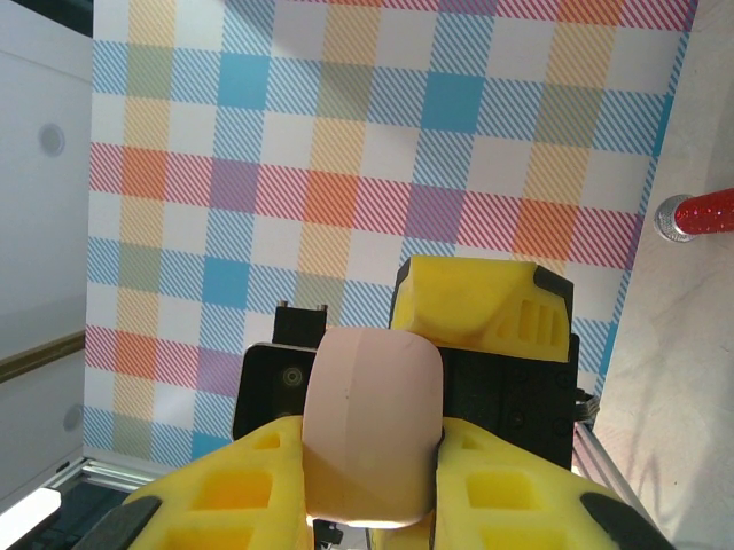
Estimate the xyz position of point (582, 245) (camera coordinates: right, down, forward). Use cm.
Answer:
(34.6, -4.8, 70.4)

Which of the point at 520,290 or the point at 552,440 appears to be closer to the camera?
the point at 520,290

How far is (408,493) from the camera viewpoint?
0.264ft

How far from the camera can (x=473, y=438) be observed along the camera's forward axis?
80mm

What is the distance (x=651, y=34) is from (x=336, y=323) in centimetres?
65.2

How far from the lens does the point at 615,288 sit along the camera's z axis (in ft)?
2.31

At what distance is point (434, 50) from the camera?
69.8cm

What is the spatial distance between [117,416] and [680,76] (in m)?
1.12

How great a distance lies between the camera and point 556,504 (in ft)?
0.21

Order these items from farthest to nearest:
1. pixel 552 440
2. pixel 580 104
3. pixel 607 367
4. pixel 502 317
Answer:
pixel 607 367
pixel 580 104
pixel 552 440
pixel 502 317

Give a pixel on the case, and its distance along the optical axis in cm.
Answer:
[373,400], 8.5 cm

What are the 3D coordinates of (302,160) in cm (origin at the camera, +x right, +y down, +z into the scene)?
(-10.0, -19.5, 75.9)

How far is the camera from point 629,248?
0.69m

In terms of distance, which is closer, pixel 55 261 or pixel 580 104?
pixel 580 104

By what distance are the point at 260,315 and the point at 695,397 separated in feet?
2.09

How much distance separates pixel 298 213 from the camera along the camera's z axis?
774 millimetres

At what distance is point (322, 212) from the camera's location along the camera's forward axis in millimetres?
766

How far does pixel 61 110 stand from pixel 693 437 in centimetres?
219.1
